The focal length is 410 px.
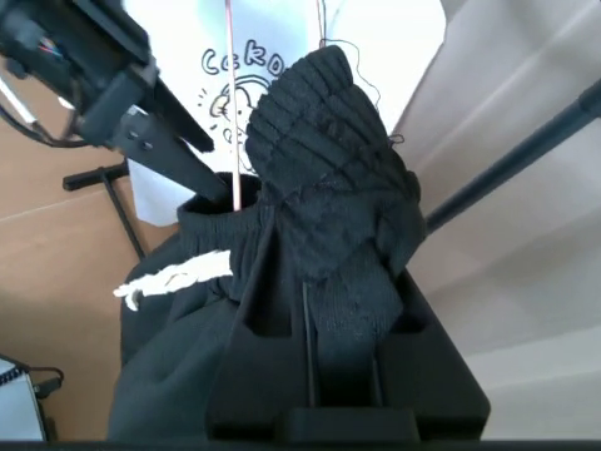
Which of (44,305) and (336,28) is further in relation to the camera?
(44,305)

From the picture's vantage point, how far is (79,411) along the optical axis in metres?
1.005

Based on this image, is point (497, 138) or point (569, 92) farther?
point (497, 138)

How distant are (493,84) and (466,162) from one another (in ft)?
0.390

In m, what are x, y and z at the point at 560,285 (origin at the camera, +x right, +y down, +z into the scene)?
(0.362, 0.083, 0.571)

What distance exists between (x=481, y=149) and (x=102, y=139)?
0.531m

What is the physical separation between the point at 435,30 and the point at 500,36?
0.268 feet

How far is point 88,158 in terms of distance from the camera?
1.327 m

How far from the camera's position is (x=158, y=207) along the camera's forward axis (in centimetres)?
95.6

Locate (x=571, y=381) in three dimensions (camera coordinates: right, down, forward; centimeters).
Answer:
(40.4, 23.3, 61.0)

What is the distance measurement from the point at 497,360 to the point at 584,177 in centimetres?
33.7

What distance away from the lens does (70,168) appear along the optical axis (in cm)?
129.3

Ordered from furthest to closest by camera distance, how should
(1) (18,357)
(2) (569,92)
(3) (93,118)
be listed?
(1) (18,357) > (2) (569,92) > (3) (93,118)

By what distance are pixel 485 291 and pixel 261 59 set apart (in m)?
0.524

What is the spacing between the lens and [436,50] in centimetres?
54.0

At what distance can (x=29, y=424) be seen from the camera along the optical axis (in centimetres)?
77.0

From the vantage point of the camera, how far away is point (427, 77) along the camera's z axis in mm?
601

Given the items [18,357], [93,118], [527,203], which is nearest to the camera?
[93,118]

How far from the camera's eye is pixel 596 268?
20.75 inches

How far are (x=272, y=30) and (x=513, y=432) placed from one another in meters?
0.760

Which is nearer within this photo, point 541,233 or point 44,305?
point 541,233

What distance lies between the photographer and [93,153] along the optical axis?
1.341 metres

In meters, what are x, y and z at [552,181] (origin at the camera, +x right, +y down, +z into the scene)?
(0.328, -0.058, 0.533)
